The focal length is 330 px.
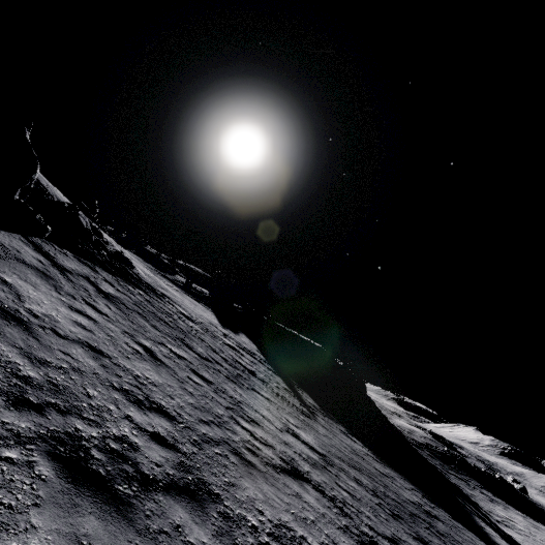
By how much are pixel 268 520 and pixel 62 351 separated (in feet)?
16.6

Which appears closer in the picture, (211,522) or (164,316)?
(211,522)

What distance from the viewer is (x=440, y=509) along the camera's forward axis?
54.3ft

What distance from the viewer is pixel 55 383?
5.70m

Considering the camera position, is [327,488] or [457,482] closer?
[327,488]

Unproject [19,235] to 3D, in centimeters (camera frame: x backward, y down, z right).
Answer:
(-1213, -137, -928)

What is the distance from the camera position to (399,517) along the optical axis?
11186 mm

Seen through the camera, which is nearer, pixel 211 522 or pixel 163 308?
pixel 211 522

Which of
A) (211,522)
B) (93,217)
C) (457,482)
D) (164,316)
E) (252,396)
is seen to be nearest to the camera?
(211,522)

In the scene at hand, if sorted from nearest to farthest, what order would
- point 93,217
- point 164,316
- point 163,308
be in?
point 164,316 < point 163,308 < point 93,217

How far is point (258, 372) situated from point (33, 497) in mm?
15397

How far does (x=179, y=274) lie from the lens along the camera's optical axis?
155ft

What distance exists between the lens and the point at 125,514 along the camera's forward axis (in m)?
4.21

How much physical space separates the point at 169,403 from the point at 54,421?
3.14 m

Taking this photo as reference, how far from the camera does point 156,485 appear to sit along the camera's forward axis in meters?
5.03

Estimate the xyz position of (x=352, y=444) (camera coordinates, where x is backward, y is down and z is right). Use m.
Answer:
(-17.35, 8.71, 4.05)

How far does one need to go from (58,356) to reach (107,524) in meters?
3.70

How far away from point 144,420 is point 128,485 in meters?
1.83

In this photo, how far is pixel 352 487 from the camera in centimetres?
1084

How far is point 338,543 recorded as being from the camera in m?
6.96

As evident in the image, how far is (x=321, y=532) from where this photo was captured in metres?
6.92

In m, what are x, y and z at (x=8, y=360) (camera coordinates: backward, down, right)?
(-5.45, 1.41, -4.24)

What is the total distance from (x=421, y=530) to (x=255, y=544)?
9.24 meters
